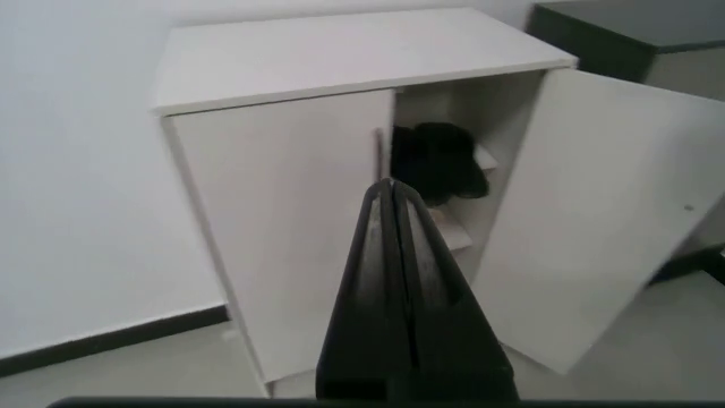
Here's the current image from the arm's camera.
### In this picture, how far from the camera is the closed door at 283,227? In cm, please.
52.9cm

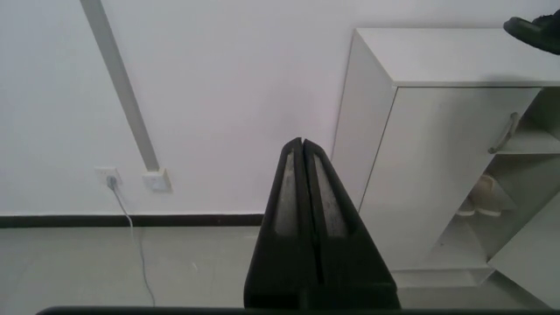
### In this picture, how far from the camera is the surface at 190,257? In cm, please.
112.2cm

